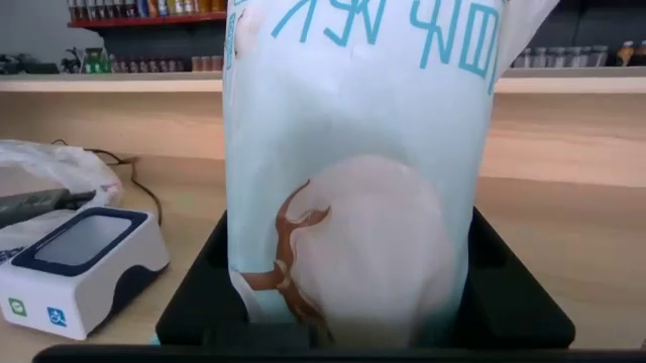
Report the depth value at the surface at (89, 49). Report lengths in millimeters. 2438 millimetres
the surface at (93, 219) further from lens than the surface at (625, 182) No
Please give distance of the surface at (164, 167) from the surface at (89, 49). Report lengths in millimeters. 2475 millimetres
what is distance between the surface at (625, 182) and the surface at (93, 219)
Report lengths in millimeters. 724 millimetres
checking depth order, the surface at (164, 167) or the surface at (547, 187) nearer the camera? The surface at (547, 187)
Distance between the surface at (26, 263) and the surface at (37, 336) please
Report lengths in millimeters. 65 millimetres
